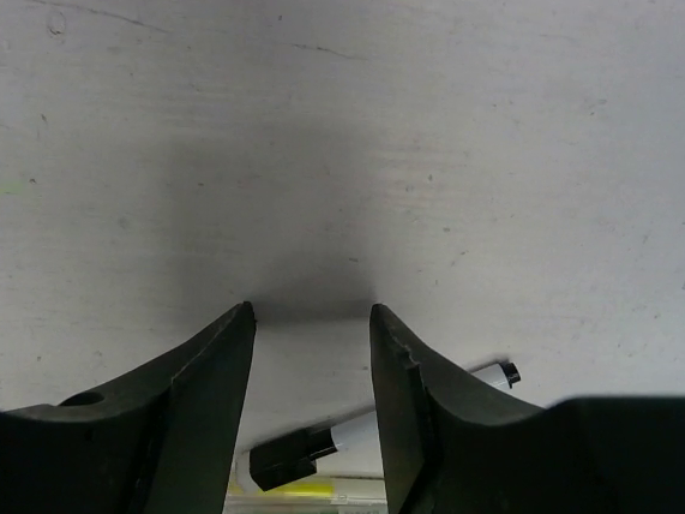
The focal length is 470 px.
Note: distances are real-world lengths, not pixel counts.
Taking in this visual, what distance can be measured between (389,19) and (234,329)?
85mm

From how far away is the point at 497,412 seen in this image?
0.07m

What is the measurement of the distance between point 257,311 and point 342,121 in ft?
0.21

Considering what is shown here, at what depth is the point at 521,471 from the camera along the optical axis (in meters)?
0.04

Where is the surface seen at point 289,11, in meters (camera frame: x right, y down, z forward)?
(-0.012, -0.056, 0.107)

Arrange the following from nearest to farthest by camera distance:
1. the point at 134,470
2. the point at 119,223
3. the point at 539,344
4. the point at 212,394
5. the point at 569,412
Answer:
the point at 569,412 → the point at 134,470 → the point at 212,394 → the point at 119,223 → the point at 539,344

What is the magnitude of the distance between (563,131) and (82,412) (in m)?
0.13

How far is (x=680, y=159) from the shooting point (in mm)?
139

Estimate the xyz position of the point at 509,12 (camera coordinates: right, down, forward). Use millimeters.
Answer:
(40, -58, 113)

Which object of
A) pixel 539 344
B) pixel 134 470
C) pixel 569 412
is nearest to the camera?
pixel 569 412

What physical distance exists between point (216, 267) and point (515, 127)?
93 millimetres

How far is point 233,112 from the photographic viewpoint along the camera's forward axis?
0.383 feet

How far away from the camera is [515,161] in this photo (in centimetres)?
13.3

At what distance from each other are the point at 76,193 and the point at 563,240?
143 millimetres

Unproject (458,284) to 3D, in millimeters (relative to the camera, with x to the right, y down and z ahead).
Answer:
(38, 9, 153)

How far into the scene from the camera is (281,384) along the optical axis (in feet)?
0.55

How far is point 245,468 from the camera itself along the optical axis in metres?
0.19

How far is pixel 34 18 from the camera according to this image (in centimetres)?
10.1

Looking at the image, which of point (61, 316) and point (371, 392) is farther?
point (371, 392)

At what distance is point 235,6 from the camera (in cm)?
10.5

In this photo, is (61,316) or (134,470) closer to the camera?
(134,470)

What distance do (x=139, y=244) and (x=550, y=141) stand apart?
0.12 meters

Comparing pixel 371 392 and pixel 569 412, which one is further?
pixel 371 392
